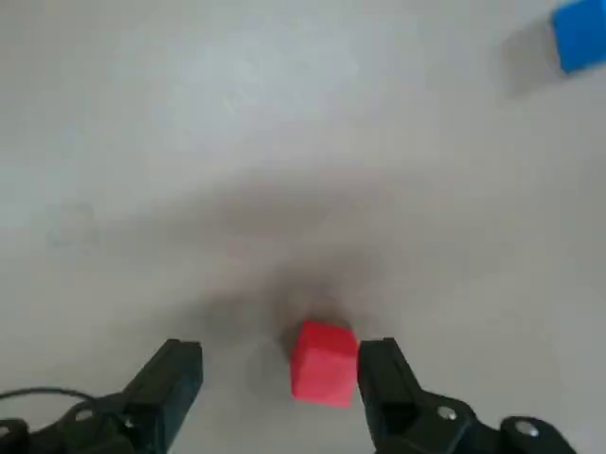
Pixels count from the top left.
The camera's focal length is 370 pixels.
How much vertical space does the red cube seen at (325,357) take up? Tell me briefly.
The red cube seen at (325,357) stands 1.5 inches high.
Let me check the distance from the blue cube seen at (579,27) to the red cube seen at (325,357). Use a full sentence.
The distance from the blue cube seen at (579,27) to the red cube seen at (325,357) is 9.1 inches.
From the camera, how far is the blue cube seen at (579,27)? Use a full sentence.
In camera coordinates, the blue cube seen at (579,27) has a depth of 7.8 inches.
